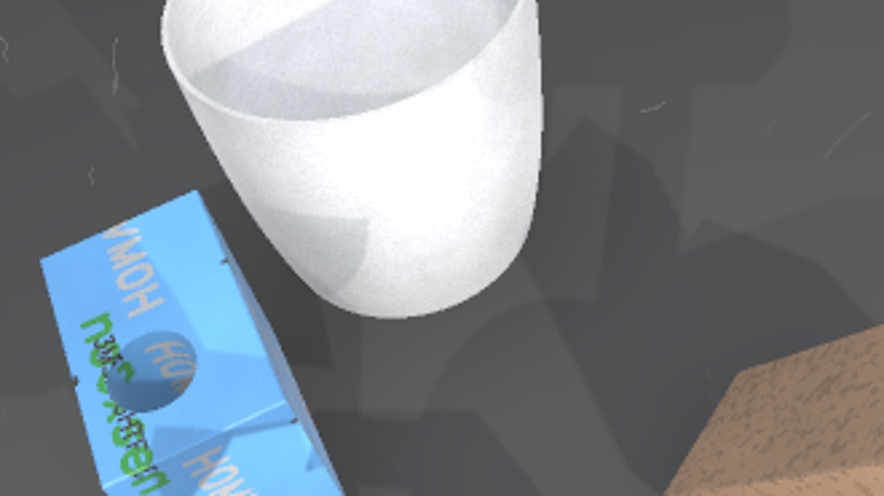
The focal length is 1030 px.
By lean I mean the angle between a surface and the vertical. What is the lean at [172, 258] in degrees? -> 90 deg
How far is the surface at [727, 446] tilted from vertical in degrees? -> 33 deg
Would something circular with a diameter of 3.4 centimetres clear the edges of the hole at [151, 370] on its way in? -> no
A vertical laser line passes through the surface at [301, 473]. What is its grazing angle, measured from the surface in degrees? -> 0 deg
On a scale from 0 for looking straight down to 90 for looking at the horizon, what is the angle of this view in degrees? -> 39 deg
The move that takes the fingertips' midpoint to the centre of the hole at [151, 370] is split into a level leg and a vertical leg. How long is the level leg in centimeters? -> 10.9 centimetres
